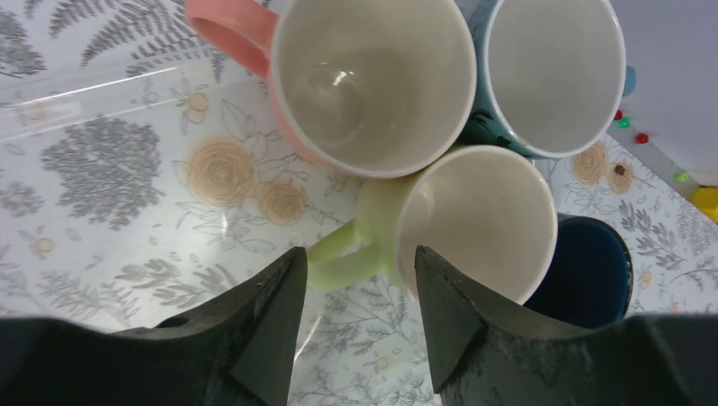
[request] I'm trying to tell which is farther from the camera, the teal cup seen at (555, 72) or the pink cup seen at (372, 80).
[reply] the pink cup
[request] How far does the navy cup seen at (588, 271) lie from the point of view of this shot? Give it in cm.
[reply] about 22.3 centimetres
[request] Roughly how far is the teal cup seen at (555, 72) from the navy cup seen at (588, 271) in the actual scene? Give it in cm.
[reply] about 12.2 centimetres
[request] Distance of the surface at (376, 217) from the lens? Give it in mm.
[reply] about 169 millimetres
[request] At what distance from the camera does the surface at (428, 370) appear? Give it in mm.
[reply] about 285 millimetres
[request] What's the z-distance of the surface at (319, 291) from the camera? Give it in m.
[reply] about 0.250 metres
